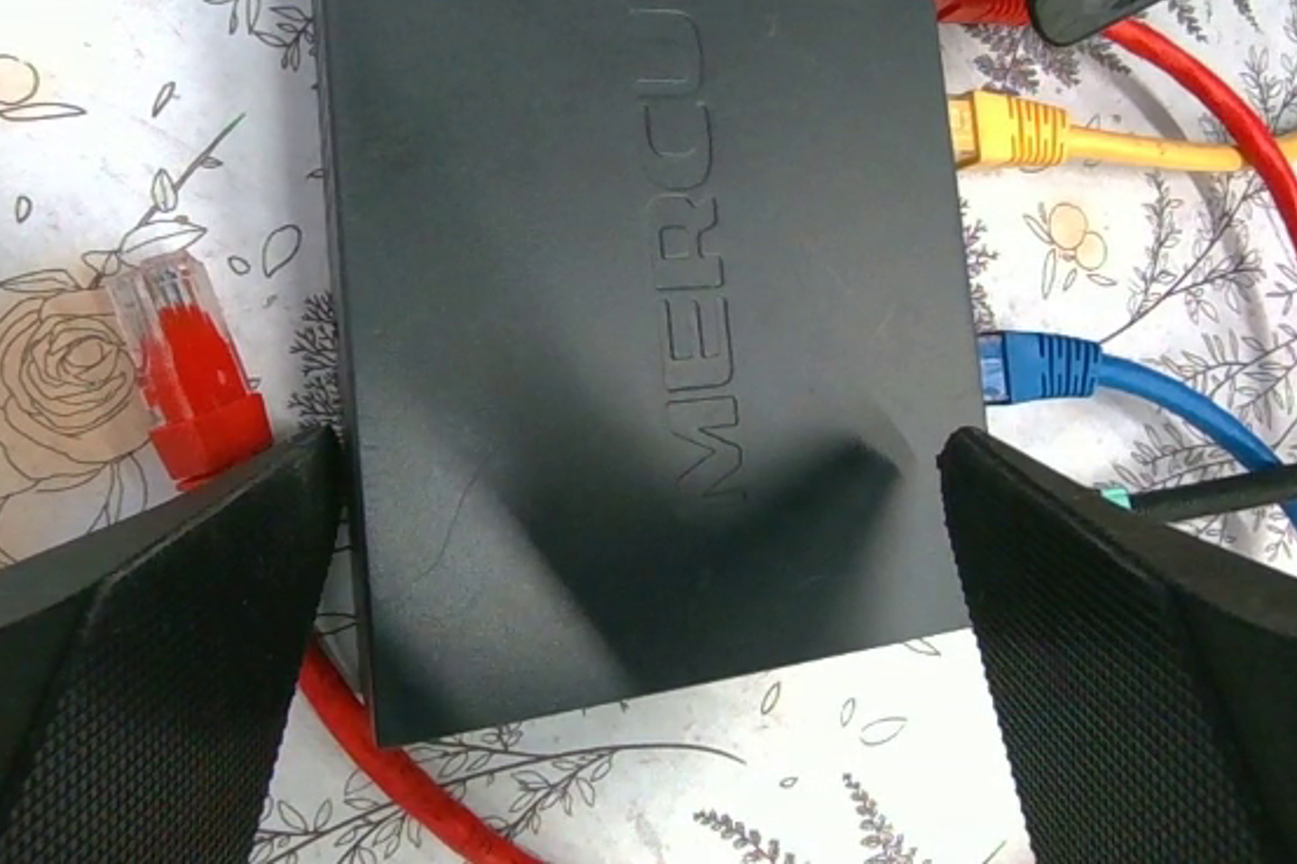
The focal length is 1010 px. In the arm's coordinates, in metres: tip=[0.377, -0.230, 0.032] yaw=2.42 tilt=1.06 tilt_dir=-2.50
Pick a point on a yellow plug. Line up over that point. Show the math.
Yellow plug: at (1010, 132)
Going straight down, the gripper lands at: (645, 439)
Error right in the picture ≈ 0.072 m
Error up in the picture ≈ 0.056 m
Picture right, in the arm's axes = (cos(yaw), sin(yaw)) = (cos(2.42), sin(2.42)) = (-0.751, 0.661)
Picture up, in the arm's axes = (-sin(yaw), cos(yaw)) = (-0.661, -0.751)
Move = error right × picture right + error up × picture up = 0.072 × (-0.751, 0.661) + 0.056 × (-0.661, -0.751) = (-0.091, 0.006) m
Goal = tip + move = (0.377, -0.230) + (-0.091, 0.006) = (0.286, -0.224) m
Length of the move = √((-0.091)² + 0.006²) = 0.091 m
Lined up to begin with (within 0.02 m)? 0.091 ≥ 0.02, so no
